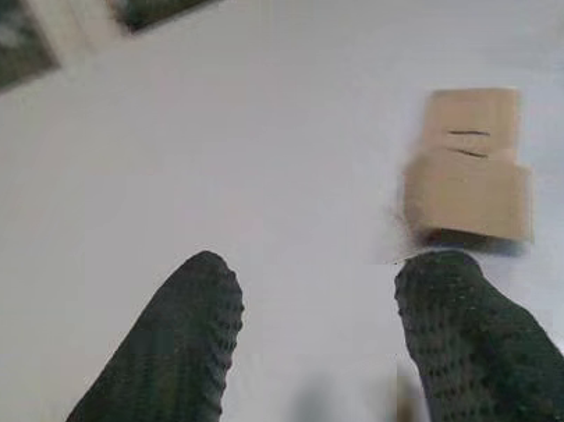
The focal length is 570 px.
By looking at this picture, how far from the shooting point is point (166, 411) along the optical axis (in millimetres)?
60

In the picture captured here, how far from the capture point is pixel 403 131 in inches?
14.04

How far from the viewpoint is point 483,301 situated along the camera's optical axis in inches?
2.93

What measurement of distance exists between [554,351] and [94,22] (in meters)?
1.053

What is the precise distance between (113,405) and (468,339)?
0.145 feet

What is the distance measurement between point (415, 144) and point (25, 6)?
0.846 m

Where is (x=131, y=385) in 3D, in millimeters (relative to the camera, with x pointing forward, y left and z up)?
(63, 17, -20)

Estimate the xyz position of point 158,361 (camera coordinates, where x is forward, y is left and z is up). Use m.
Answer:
(0.066, 0.015, -0.018)

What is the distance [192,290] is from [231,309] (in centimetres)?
1.1

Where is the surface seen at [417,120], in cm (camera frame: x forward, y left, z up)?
(36.3, -8.5, 5.7)

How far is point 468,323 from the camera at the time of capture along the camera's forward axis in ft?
0.238

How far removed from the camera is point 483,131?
1.122 ft

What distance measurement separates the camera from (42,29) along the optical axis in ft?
3.181

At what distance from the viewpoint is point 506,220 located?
267 millimetres

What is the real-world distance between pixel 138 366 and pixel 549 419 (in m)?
0.046

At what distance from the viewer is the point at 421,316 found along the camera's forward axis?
8.8cm

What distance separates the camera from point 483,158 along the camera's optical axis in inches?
12.68
